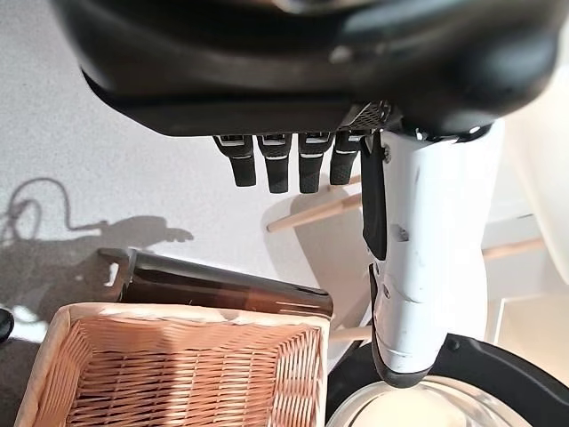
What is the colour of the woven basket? Light brown
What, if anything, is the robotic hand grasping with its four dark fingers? Nothing visible
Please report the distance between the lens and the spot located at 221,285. 0.293 m
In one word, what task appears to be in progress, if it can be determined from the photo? Unclear
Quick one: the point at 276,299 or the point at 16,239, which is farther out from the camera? the point at 16,239
